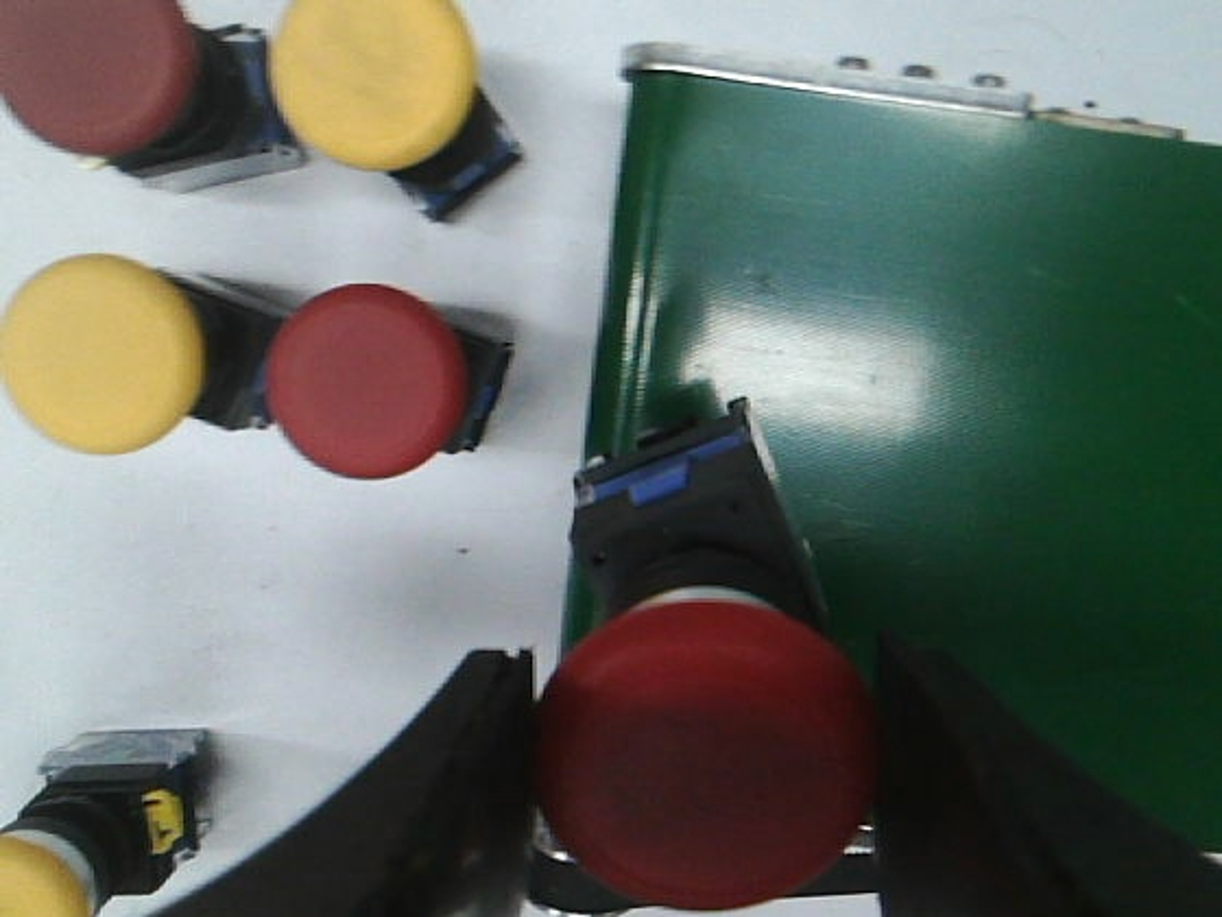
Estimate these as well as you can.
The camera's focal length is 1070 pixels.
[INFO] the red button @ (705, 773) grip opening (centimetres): 3.5
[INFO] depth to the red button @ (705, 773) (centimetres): 11.1
